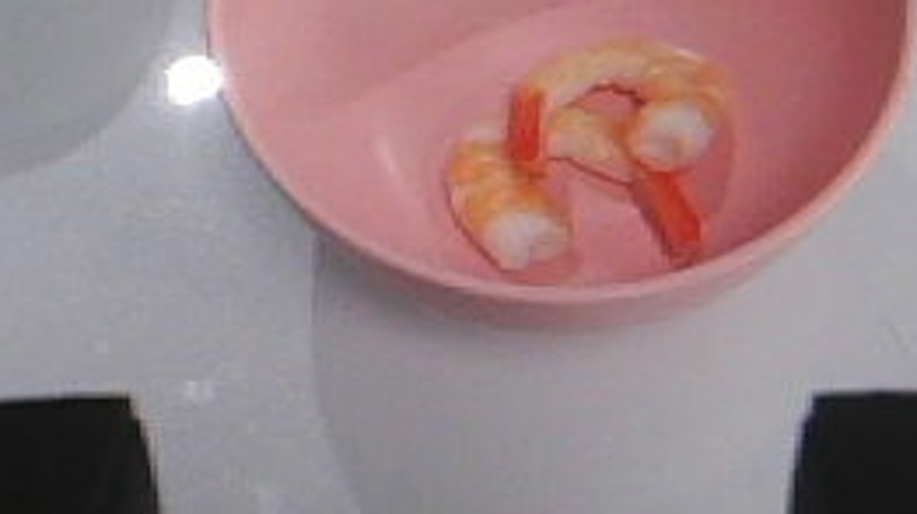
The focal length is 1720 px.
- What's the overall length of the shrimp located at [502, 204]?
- That's around 31 millimetres.
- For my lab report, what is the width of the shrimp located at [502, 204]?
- 19 millimetres
